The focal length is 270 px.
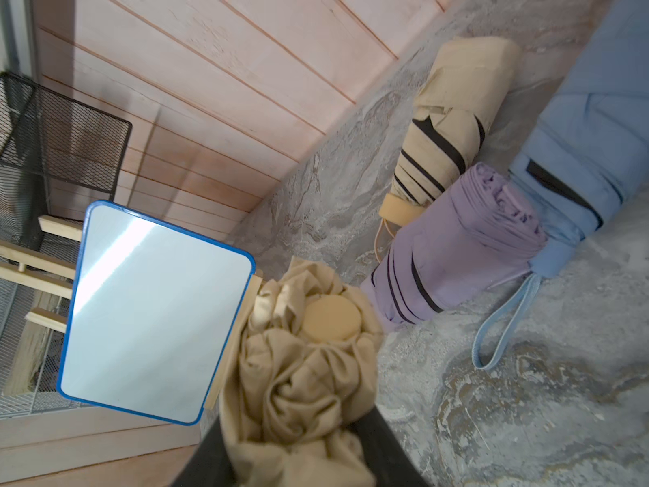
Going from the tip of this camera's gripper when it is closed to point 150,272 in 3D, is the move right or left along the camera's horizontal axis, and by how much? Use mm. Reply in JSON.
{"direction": "left", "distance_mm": 218}

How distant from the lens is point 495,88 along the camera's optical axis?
0.219m

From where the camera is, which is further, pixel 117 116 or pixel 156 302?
pixel 117 116

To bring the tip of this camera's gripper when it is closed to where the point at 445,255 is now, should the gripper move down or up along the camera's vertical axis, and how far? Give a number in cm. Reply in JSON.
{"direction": "up", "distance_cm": 4.2}

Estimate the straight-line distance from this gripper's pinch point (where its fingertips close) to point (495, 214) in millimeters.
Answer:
144

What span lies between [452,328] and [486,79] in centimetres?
18.7

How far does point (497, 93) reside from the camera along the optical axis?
0.221 meters

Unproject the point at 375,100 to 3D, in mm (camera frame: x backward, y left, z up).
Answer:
(-366, -65, 178)

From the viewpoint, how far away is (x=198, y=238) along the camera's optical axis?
32.6cm

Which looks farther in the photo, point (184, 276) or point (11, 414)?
point (11, 414)

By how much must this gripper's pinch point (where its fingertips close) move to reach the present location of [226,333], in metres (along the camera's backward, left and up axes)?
(-0.283, 0.134, -0.070)

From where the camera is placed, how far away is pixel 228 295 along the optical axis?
35.8cm

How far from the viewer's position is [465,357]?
9.21 inches

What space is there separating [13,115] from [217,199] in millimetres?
330

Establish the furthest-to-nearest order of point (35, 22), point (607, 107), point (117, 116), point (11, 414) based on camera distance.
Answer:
point (11, 414) > point (117, 116) > point (35, 22) > point (607, 107)

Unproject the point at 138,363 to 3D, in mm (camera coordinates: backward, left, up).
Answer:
(-382, 277, -166)

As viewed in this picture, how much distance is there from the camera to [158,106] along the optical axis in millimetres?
389

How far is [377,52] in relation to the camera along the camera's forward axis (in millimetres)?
352

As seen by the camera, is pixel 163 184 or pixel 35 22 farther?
pixel 163 184

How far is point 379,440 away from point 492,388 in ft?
0.641

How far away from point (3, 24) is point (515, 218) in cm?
49.7

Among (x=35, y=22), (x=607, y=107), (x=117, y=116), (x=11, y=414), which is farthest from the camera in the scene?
(x=11, y=414)

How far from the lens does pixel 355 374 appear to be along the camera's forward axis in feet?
0.255

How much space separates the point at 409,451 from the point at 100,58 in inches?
21.40

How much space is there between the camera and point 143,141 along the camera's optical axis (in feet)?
1.449

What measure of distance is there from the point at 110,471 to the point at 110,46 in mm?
751

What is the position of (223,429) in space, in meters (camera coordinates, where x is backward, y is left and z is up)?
(-0.066, 0.025, -0.043)
